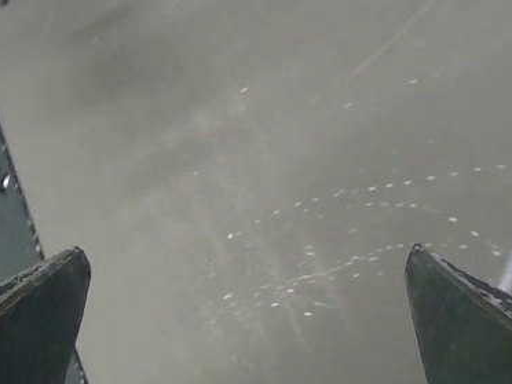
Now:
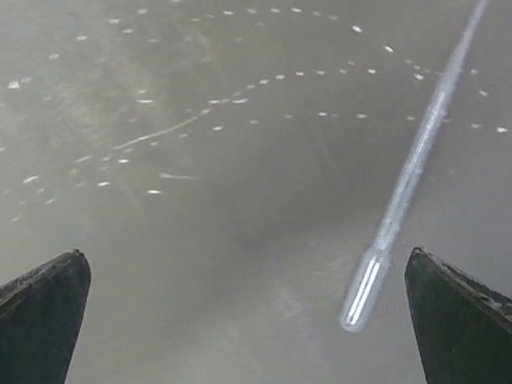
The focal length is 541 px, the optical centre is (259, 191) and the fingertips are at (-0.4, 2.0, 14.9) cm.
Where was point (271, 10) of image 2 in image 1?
[396, 204]
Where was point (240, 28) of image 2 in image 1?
[375, 213]
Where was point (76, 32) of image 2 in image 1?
[273, 208]
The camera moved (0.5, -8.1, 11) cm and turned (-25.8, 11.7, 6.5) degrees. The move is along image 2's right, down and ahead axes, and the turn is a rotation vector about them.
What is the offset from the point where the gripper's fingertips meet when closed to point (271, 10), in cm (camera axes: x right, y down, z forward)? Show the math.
In image 1: (396, 204)
Lens distortion: small
With the camera's turn undone = (396, 204) rotated by (25.8, -11.7, -6.5) degrees = (275, -62)
Shift in y = -62 - 10 = -72 px
Pixels from centre = -62 - 191 = -253 px
Depth = (focal length * move down - pixels from centre * move ahead) / shift = (541 * (-8.1) - (-253) * 11) / (-72) = (-4382.1 - (-2783)) / (-72) = -1599.1 / (-72) = 22.2 cm
Right of the camera = (x - centre x) * depth / focal length = (271 - 259) * 22.2 / 541 = 0.5 cm
Down from the camera = (y - centre y) * depth / focal length = (10 - 191) * 22.2 / 541 = -7.4 cm
From the fingertips = (right, down, depth) - fingertips = (0.5, -7.4, 22.2) - (-0.4, 2.0, 14.9) = (0.9, -9.4, 7.3) cm
Between the fingers? no
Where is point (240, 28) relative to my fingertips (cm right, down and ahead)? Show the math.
In image 1: (375, 213)
Lens distortion: small
With the camera's turn undone = (375, 213) rotated by (25.8, -11.7, -6.5) degrees = (254, -50)
Shift in y = -50 - 28 = -78 px
Pixels from centre = -50 - 191 = -241 px
Depth = (focal length * move down - pixels from centre * move ahead) / shift = (541 * (-8.1) - (-241) * 11) / (-78) = (-4382.1 - (-2651)) / (-78) = -1731.1 / (-78) = 22.2 cm
Right of the camera = (x - centre x) * depth / focal length = (240 - 259) * 22.2 / 541 = -0.8 cm
Down from the camera = (y - centre y) * depth / focal length = (28 - 191) * 22.2 / 541 = -6.7 cm
From the fingertips = (right, down, depth) - fingertips = (-0.8, -6.7, 22.2) - (-0.4, 2.0, 14.9) = (-0.4, -8.7, 7.3) cm
Between the fingers? no
